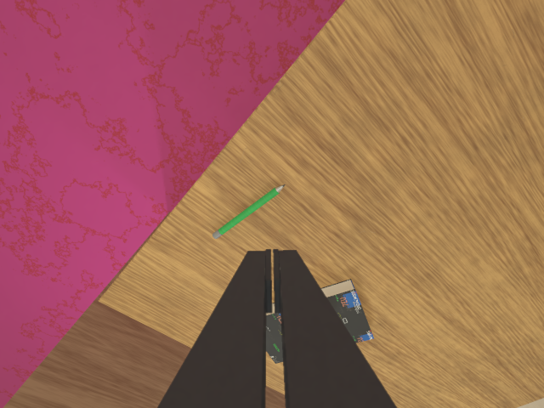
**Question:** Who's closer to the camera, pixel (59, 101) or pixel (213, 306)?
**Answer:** Pixel (213, 306)

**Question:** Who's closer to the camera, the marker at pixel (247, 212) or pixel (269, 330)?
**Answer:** The marker at pixel (247, 212)

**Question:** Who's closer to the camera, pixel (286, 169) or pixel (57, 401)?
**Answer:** Pixel (286, 169)

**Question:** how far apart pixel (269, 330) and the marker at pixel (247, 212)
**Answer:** Approx. 264 millimeters

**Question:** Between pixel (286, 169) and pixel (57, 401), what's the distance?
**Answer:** Approx. 717 millimeters

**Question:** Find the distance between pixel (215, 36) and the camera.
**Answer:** Approx. 873 millimeters

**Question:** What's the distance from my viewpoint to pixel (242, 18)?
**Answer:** Approx. 848 millimeters

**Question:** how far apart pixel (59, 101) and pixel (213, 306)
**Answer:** Approx. 1122 millimeters

